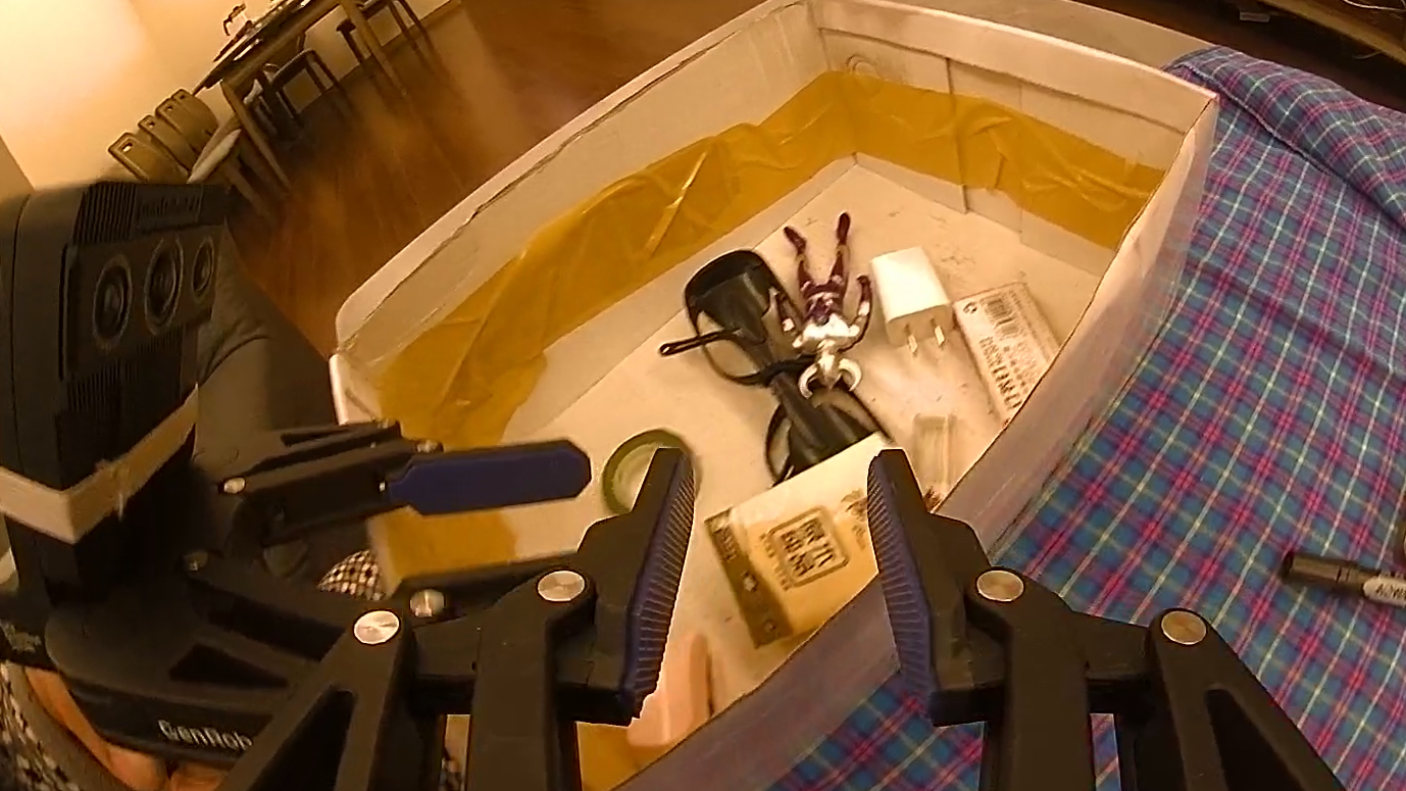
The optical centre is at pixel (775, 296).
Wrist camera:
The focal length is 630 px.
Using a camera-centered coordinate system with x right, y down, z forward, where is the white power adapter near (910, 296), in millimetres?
(61, -4, 286)
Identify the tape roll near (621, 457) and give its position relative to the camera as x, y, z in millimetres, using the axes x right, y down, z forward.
(-74, 73, 287)
